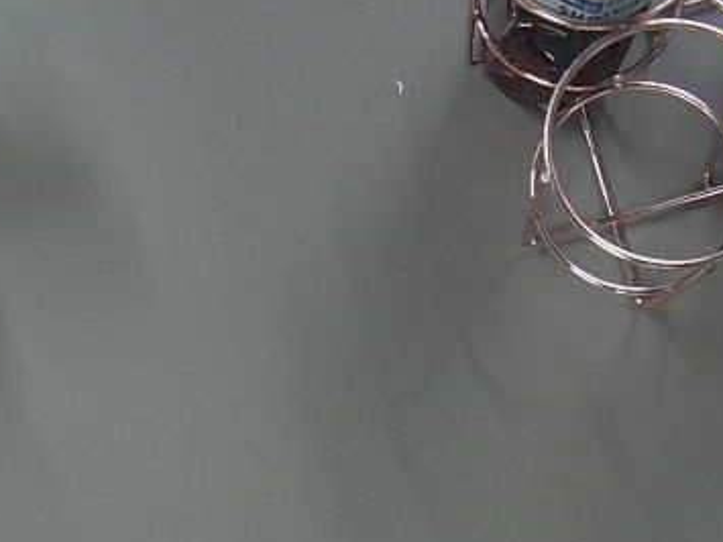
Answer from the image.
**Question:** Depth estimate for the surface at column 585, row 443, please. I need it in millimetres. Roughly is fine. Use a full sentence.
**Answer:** The estimated depth of the surface at column 585, row 443 from the camera is 414 millimeters.

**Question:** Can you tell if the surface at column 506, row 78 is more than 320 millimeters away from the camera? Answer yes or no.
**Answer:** yes

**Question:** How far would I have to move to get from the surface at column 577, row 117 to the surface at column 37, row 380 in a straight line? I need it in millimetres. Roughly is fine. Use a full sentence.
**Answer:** The Euclidean distance from the surface at column 577, row 117 to the surface at column 37, row 380 measures 277 millimeters.

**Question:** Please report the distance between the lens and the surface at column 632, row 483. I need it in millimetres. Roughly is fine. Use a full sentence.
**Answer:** The range from the camera to the surface at column 632, row 483 is 409 millimeters.

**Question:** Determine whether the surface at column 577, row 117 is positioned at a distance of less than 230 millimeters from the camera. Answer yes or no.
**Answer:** no

